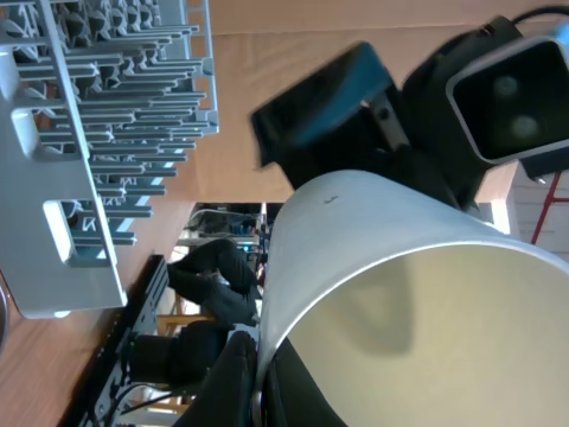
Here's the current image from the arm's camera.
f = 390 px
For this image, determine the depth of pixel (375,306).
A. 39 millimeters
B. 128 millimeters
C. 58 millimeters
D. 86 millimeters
B
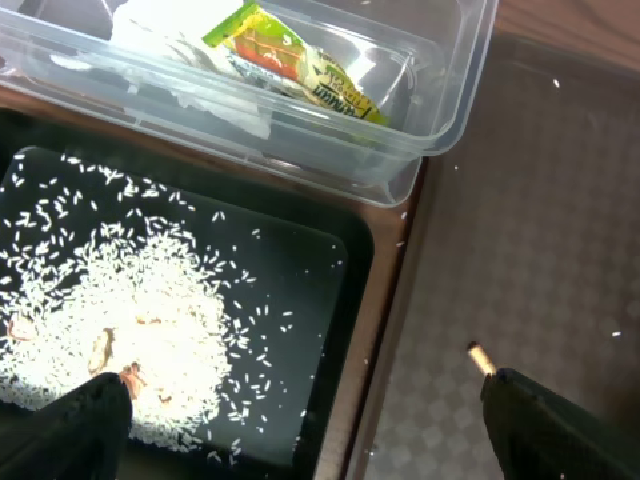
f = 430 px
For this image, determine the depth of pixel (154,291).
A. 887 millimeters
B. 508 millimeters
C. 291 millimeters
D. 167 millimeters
C
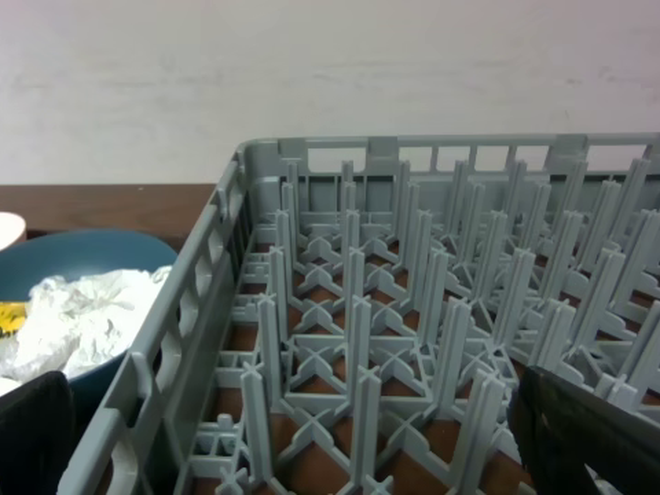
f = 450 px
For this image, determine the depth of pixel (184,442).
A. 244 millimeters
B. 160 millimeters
A
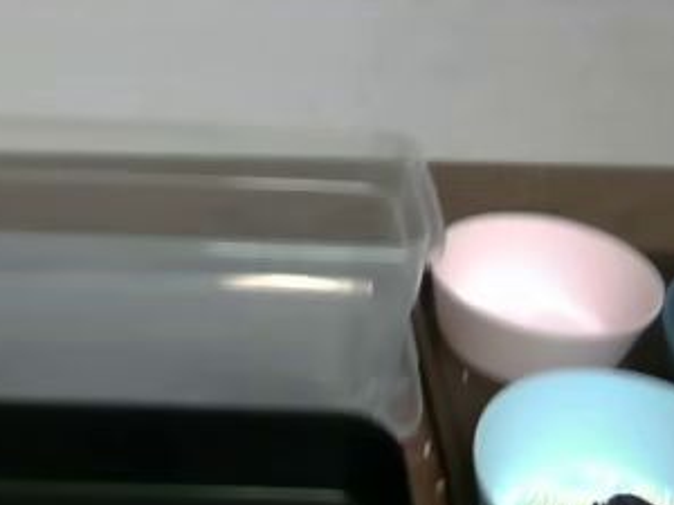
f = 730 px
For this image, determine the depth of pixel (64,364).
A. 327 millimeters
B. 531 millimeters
A
